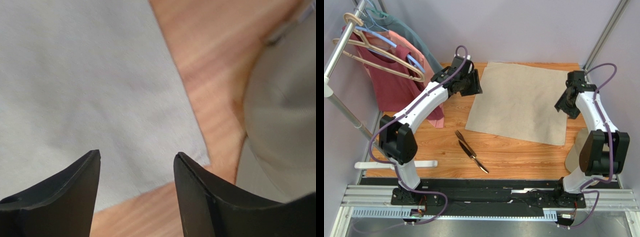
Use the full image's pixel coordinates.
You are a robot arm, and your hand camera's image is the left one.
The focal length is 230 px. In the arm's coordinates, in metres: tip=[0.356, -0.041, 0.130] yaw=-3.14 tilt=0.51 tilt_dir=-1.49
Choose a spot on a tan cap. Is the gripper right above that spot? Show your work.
Tan cap: pixel (311, 103)
Spot straight below the gripper: (142, 105)
Gap right in the picture ≈ 0.135 m
Gap up in the picture ≈ 0.022 m
Picture right, in the arm's axes = (cos(yaw), sin(yaw)) = (cos(-3.14), sin(-3.14)) = (-1.000, -0.002)
Picture up, in the arm's axes = (-sin(yaw), cos(yaw)) = (0.002, -1.000)
Move = gap right × picture right + gap up × picture up = 0.135 × (-1.000, -0.002) + 0.022 × (0.002, -1.000) = (-0.135, -0.022) m
New position = tip + move = (0.356, -0.041) + (-0.135, -0.022) = (0.221, -0.063) m
Length of the move = √((-0.135)² + (-0.022)²) = 0.137 m
Lined up (within 0.02 m)? 0.137 ≥ 0.02, so no
